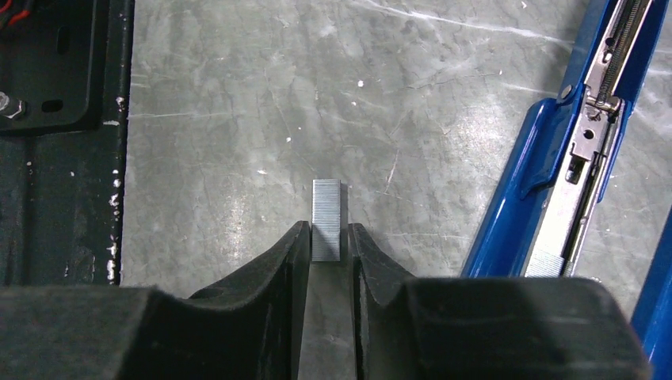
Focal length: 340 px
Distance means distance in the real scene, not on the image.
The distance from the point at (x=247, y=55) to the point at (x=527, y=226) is 15.2 cm.
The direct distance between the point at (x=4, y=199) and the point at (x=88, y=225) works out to 4.3 cm.
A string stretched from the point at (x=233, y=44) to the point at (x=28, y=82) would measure 10.1 cm.
